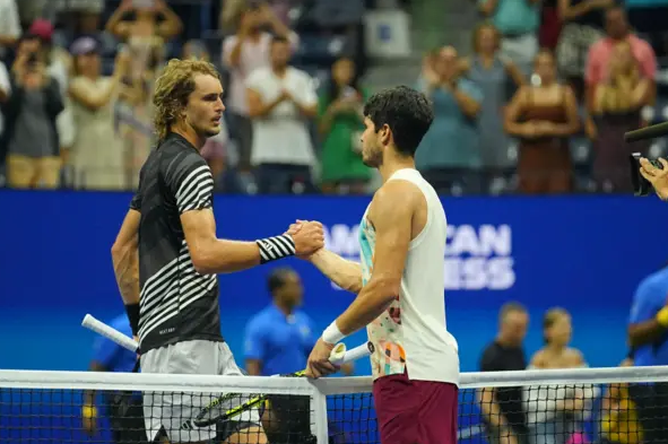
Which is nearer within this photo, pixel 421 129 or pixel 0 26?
pixel 421 129

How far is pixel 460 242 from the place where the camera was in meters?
22.0

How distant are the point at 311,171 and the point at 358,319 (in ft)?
43.6

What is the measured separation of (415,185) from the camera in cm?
960

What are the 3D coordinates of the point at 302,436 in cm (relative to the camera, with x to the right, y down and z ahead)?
(-14, 97, 1072)

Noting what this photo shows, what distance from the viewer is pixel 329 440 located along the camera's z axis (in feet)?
35.0

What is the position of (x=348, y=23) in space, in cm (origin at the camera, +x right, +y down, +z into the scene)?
(16, -213, 2540)

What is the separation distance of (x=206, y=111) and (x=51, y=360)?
11096 mm

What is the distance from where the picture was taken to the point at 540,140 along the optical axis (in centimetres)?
2257

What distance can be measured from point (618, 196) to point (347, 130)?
2.63 meters

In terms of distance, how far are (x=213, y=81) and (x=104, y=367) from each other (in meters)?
6.88

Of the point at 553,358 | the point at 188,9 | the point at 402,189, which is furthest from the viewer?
the point at 188,9

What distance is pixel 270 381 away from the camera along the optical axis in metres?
10.4

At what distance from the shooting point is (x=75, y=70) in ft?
73.3

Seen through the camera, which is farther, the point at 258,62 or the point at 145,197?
the point at 258,62

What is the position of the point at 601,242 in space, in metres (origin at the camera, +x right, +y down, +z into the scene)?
(2.53, 0.19, 22.43)

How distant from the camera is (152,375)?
1025cm

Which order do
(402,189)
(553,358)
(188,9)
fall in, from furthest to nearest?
1. (188,9)
2. (553,358)
3. (402,189)

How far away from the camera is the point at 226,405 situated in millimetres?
10485

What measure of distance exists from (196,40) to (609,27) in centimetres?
443

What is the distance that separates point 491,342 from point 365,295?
38.8ft

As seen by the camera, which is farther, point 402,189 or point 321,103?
point 321,103

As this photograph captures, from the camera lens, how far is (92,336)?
2113 cm
